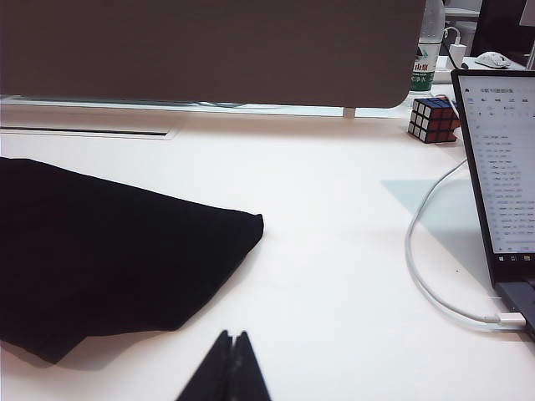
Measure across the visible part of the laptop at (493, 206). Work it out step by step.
Actual size: about 20.8 cm
Edge pixels: (493, 70), (493, 287)
Size in pixels = 287 - 70 = 217 px
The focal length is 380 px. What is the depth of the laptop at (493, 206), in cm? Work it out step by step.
Distance from the camera = focal length * actual size / size in pixels = 380 * 20.8 / 217 = 36.4 cm
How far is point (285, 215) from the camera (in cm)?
42.6
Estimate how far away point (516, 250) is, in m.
0.33
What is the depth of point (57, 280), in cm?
30.7
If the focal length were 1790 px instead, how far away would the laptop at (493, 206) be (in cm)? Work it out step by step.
Distance from the camera = focal length * actual size / size in pixels = 1790 * 20.8 / 217 = 171.6 cm
